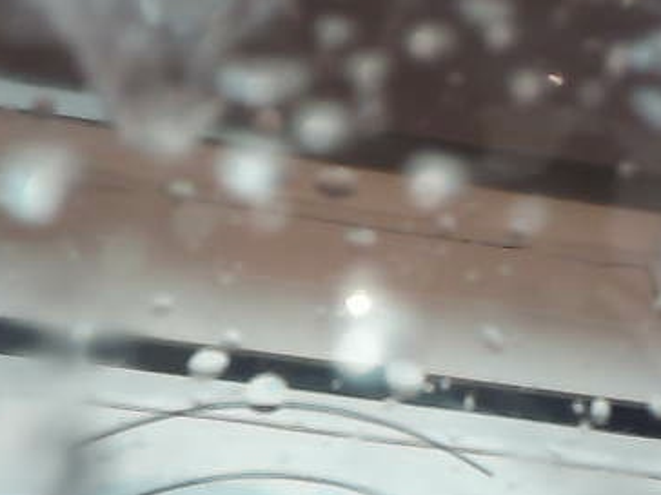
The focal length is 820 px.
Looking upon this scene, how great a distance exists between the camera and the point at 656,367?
0.878ft

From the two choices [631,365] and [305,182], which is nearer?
[631,365]

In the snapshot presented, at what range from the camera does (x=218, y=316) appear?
0.259 metres

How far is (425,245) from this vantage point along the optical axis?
312mm

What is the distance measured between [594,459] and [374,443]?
6.3cm

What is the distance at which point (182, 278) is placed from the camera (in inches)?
10.75

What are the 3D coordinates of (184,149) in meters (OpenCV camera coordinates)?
(-0.060, -0.041, 0.347)

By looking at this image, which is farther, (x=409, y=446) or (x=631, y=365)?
(x=631, y=365)

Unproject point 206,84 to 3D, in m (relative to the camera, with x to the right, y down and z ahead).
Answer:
(-0.050, -0.066, 0.341)

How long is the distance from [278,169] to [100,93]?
7.9 centimetres

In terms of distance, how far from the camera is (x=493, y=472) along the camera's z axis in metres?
0.219

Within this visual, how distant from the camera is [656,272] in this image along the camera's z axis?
31.9 cm

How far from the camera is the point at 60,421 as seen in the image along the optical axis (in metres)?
0.215

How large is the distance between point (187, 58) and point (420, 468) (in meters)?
0.197

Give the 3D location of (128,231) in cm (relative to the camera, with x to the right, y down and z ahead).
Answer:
(-7.0, -0.6, 29.2)

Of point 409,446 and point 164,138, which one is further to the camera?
point 164,138

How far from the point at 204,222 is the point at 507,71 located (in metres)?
0.134

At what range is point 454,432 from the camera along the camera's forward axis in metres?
0.230

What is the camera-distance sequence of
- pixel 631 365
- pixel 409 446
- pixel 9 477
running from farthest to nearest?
pixel 631 365, pixel 409 446, pixel 9 477

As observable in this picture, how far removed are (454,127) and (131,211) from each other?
0.136m

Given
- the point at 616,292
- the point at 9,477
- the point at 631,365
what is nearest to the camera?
the point at 9,477

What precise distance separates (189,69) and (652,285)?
20.1 centimetres

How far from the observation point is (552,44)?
0.322m
